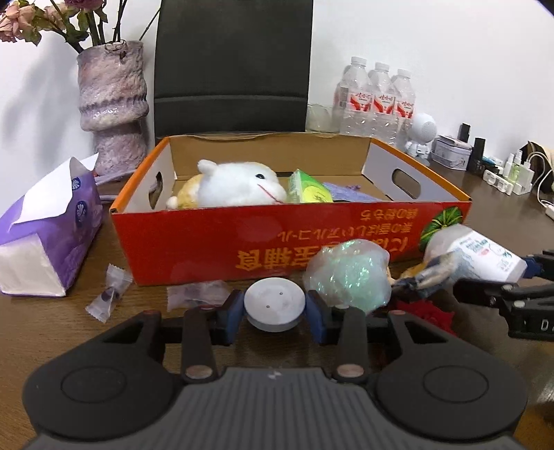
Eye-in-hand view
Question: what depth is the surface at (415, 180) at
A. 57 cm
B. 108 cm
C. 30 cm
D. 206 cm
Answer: C

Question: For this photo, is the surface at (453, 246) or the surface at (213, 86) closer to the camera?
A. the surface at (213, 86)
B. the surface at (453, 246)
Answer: B

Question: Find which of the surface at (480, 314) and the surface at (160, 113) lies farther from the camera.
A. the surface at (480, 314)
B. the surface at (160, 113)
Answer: B

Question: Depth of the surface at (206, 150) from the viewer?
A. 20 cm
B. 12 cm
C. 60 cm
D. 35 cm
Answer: D

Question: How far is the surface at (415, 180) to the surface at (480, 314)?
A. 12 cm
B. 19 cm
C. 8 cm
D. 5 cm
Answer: B

